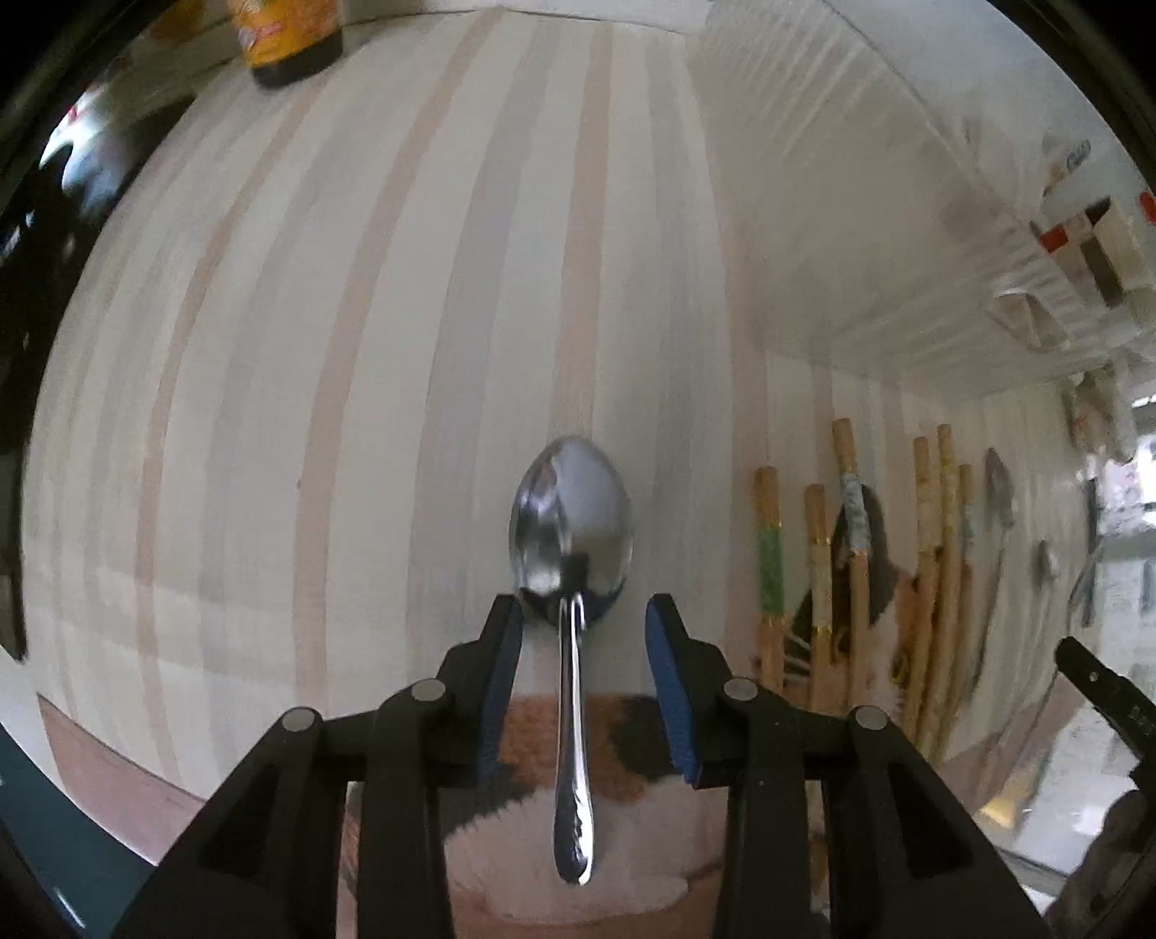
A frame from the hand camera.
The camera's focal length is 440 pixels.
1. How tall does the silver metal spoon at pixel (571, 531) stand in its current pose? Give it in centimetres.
Approx. 2.6 centimetres
